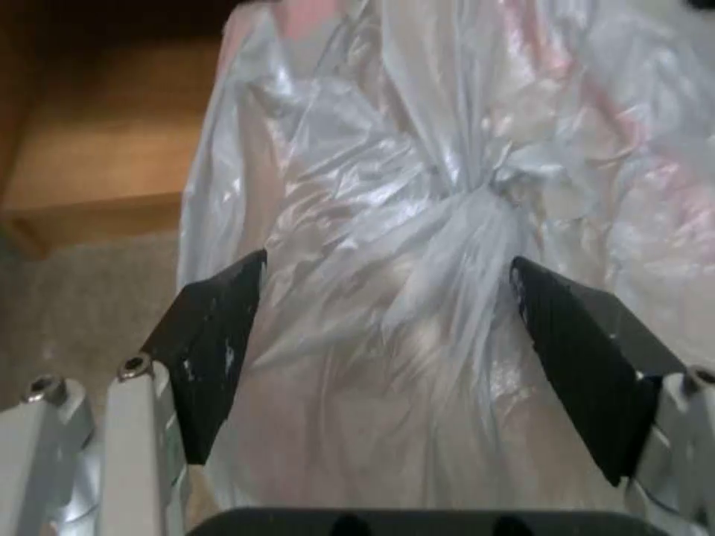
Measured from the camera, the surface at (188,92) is 17 in away.
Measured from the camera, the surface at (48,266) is 16 in away.
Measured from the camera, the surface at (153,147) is 16 in away.
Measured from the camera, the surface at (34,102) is 16 in away.
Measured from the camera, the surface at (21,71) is 16 in away.
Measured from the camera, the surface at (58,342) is 15 in away.
